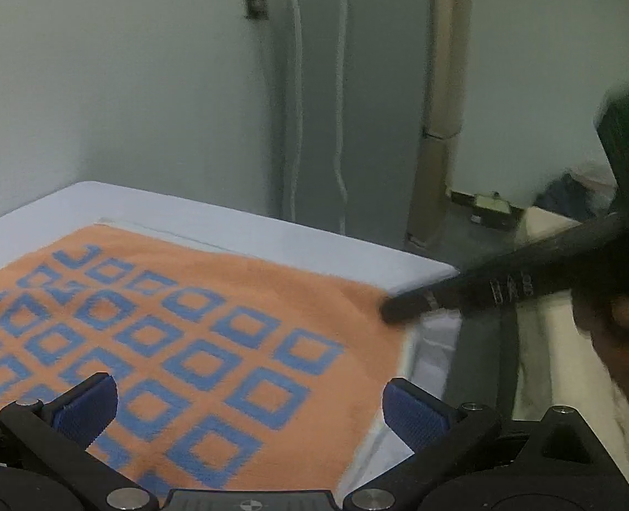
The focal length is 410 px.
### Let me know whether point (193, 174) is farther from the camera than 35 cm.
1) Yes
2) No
1)

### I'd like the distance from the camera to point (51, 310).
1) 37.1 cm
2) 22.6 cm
2)

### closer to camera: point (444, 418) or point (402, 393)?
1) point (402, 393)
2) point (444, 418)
2)

